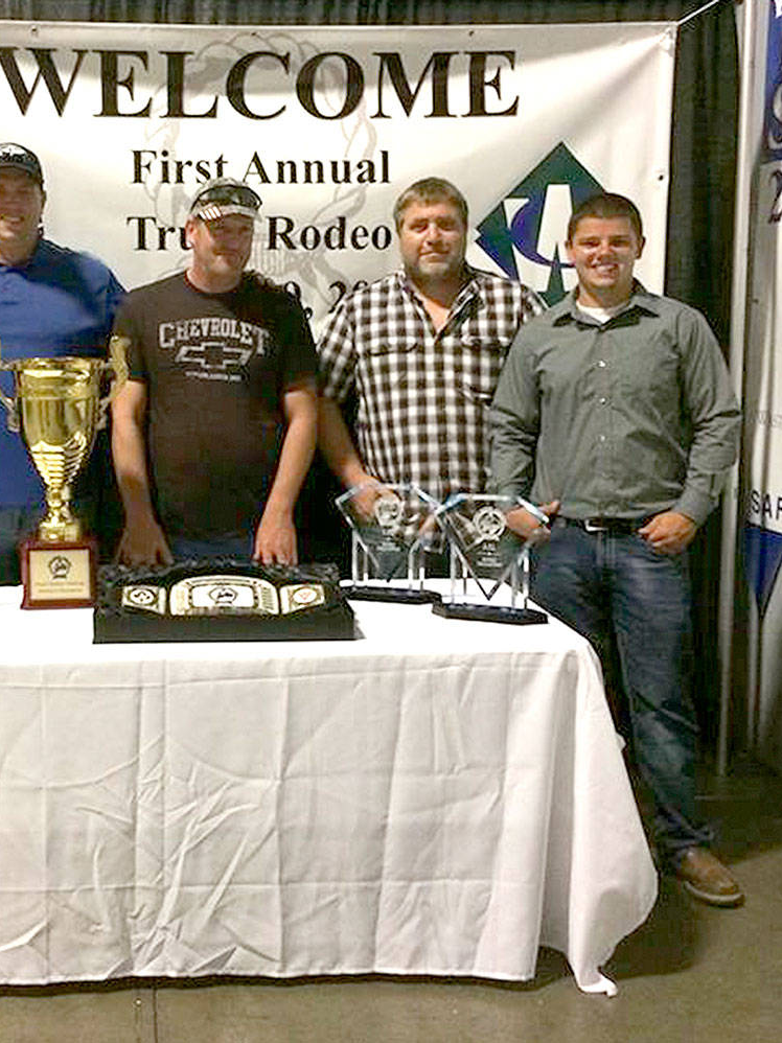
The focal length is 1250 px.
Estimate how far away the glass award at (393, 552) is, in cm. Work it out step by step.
Edge pixels: (387, 485), (387, 603)
Actual span ≈ 21.5 cm
Span in the image = 603 − 485 = 118 px
Distance from the camera = focal length × actual span / span in the image = 1250 × 21.5 / 118 = 227.8 cm
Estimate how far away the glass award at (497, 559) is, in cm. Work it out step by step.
Edge pixels: (492, 494), (492, 623)
Actual span ≈ 21.6 cm
Span in the image = 623 − 494 = 129 px
Distance from the camera = focal length × actual span / span in the image = 1250 × 21.6 / 129 = 209.3 cm
